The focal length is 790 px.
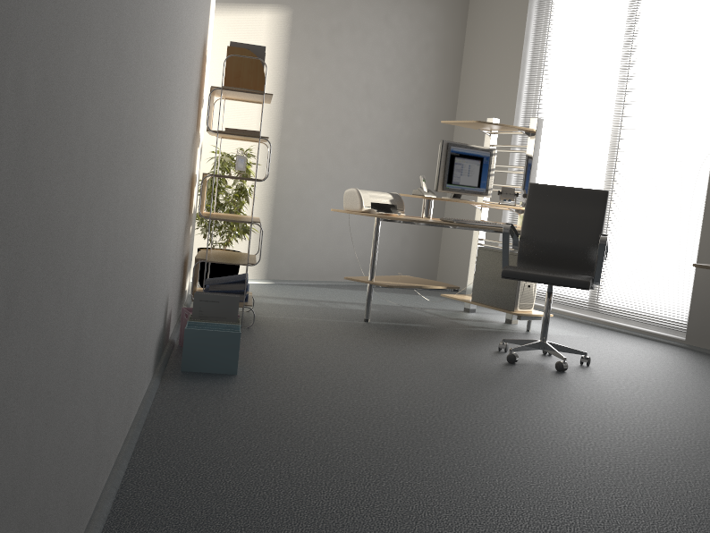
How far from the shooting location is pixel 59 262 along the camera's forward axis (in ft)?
4.32

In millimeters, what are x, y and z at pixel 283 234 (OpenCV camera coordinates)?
(-623, -276, 6908)

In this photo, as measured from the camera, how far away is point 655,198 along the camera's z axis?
6051 mm

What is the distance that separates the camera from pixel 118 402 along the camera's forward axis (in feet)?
7.42

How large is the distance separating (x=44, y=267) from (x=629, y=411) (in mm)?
3065

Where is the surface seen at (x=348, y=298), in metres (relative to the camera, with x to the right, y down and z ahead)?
(-0.05, 0.26, 6.46)

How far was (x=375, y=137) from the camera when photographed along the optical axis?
7.32 metres

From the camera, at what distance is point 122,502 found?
2111 millimetres

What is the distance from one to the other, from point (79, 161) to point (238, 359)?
7.42 ft

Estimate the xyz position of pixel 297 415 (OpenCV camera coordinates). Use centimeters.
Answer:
(-22, 57, 305)

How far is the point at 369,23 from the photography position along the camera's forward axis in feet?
23.3

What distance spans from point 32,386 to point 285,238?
226 inches

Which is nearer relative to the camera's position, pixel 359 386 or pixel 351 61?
pixel 359 386

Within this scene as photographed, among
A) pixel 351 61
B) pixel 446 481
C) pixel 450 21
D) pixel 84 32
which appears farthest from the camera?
pixel 450 21

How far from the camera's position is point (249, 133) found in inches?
190

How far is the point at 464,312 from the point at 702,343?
5.86 ft

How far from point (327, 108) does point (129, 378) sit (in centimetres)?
487

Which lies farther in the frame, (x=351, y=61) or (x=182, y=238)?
(x=351, y=61)

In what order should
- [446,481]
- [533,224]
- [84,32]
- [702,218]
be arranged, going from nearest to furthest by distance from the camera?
[84,32], [446,481], [533,224], [702,218]

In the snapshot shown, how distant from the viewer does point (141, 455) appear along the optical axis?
2462 millimetres

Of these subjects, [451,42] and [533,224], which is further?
[451,42]

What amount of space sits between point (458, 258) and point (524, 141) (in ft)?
4.34

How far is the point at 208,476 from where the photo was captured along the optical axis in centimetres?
235
